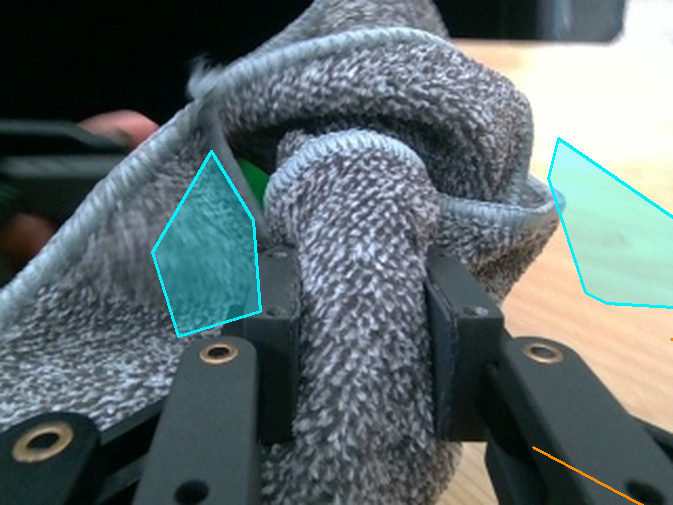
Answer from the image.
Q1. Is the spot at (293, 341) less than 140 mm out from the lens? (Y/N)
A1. Y.

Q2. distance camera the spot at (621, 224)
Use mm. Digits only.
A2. 267

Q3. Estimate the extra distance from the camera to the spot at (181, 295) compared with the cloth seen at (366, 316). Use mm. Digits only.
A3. 31

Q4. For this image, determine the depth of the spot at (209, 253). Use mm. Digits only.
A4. 115

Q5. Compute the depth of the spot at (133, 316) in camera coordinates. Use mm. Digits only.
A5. 106

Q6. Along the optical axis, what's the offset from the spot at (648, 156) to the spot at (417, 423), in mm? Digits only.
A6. -226

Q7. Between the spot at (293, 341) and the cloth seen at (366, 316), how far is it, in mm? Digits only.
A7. 14

